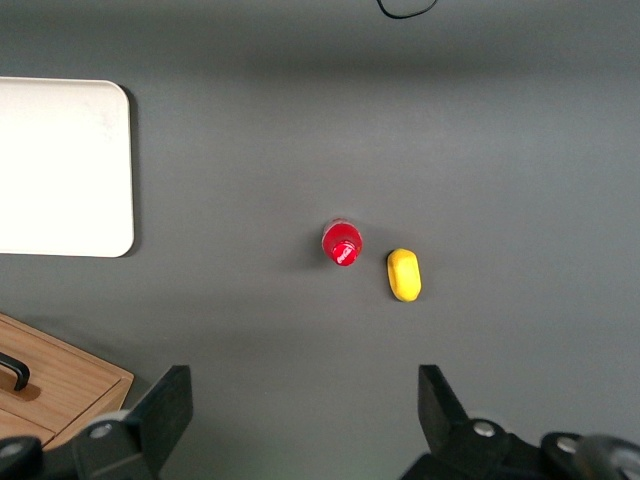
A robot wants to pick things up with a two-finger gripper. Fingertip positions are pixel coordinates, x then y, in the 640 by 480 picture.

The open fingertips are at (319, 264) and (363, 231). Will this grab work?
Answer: Yes

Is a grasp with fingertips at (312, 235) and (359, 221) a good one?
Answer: No

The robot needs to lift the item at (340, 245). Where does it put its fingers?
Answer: [[318, 252], [364, 236]]

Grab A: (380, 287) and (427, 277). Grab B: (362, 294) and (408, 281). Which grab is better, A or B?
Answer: A

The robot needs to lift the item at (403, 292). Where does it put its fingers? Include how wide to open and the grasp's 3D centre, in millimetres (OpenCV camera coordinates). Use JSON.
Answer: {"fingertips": [[381, 276], [422, 269]], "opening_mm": 64, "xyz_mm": [120, 50, 597]}

